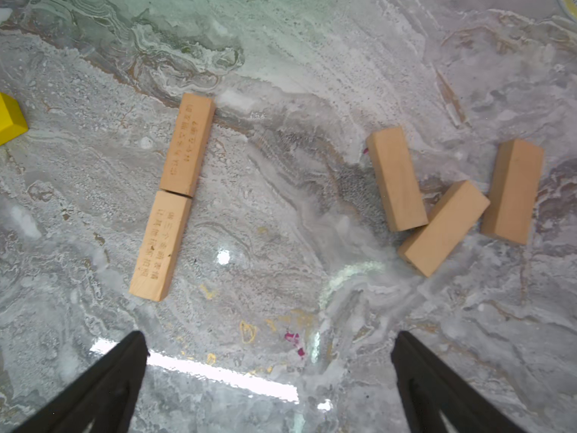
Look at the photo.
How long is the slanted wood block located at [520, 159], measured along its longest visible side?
About 7.5cm.
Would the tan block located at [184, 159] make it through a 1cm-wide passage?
No.
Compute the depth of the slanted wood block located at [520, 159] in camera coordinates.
About 20.1cm.
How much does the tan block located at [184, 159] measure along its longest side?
About 7.4cm.
